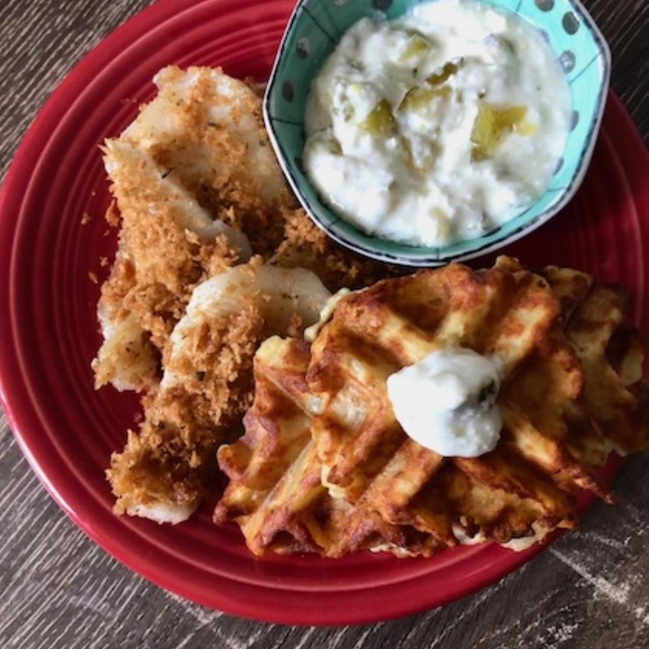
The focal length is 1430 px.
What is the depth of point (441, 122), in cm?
54.5
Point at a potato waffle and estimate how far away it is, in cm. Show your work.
Pixel: (294, 472)
Edges: (256, 356), (335, 556)
Span in pixels = √((335 - 256)² + (556 - 356)²) = 215 px
Real span ≈ 7.9 cm
Distance = focal length × real span / span in pixels = 1430 × 7.9 / 215 = 52.5 cm
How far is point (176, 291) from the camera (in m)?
0.57
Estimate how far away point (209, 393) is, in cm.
55.0
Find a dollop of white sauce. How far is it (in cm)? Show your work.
Pixel: (449, 402)
Edges: (391, 374), (500, 428)
Span in pixels = √((500 - 391)² + (428 - 374)²) = 122 px
Real span ≈ 4.0 cm
Distance = focal length × real span / span in pixels = 1430 × 4.0 / 122 = 46.9 cm
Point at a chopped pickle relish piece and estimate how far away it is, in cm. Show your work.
Pixel: (496, 128)
Edges: (472, 144), (526, 108)
Span in pixels = √((526 - 472)² + (144 - 108)²) = 65 px
Real span ≈ 2.5 cm
Distance = focal length × real span / span in pixels = 1430 × 2.5 / 65 = 55.0 cm
